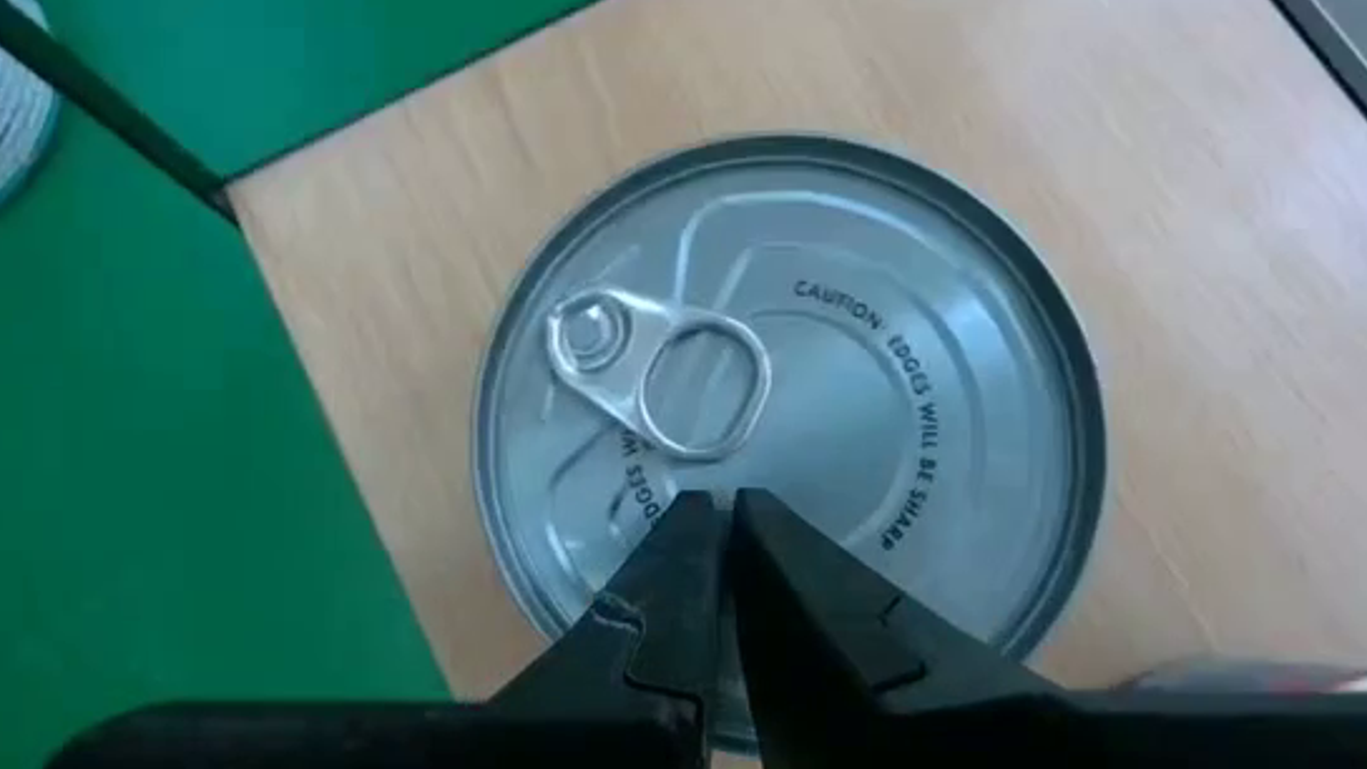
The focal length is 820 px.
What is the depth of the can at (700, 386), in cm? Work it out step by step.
Real span ≈ 9.2 cm
Edges: (481, 377), (1099, 404)
Span in the image = √((1099 − 481)² + (404 − 377)²) = 619 px
Distance from the camera = focal length × real span / span in the image = 820 × 9.2 / 619 = 12.2 cm
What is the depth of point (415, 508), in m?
0.141
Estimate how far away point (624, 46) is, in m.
0.157
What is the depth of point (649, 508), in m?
0.121
